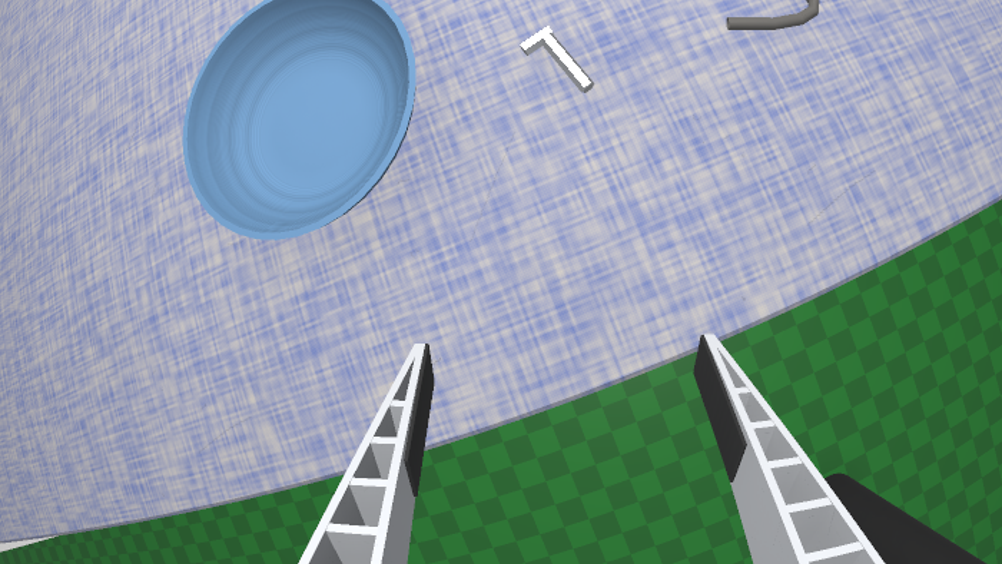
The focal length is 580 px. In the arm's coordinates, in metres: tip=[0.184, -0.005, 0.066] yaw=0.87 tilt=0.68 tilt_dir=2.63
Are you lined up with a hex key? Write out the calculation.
Hex key: pixel (558, 56)
Going straight down, the gripper lands at: (584, 347)
Error right in the image ≈ -0.006 m
Error up in the image ≈ 0.123 m
Image right, in the arm's axes = (cos(yaw), sin(yaw)) = (cos(0.87), sin(0.87)) = (0.645, 0.764)
Image up, in the arm's axes = (-sin(yaw), cos(yaw)) = (-0.764, 0.645)
Move = error right × image right + error up × image up = -0.006 × (0.645, 0.764) + 0.123 × (-0.764, 0.645) = (-0.098, 0.075) m
New position = tip + move = (0.184, -0.005) + (-0.098, 0.075) = (0.086, 0.070) m
Length of the move = √((-0.098)² + 0.075²) = 0.123 m
Lined up (within 0.02 m)? 0.123 ≥ 0.02, so no
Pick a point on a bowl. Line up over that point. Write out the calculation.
Bowl: pixel (299, 110)
Going straight down, the gripper lands at: (584, 347)
Error right in the image ≈ -0.131 m
Error up in the image ≈ 0.112 m
Image right, in the arm's axes = (cos(yaw), sin(yaw)) = (cos(0.87), sin(0.87)) = (0.645, 0.764)
Image up, in the arm's axes = (-sin(yaw), cos(yaw)) = (-0.764, 0.645)
Move = error right × image right + error up × image up = -0.131 × (0.645, 0.764) + 0.112 × (-0.764, 0.645) = (-0.170, -0.028) m
New position = tip + move = (0.184, -0.005) + (-0.170, -0.028) = (0.014, -0.033) m
Length of the move = √((-0.170)² + (-0.028)²) = 0.172 m
Lined up already (within 0.02 m)? 0.172 ≥ 0.02, so no
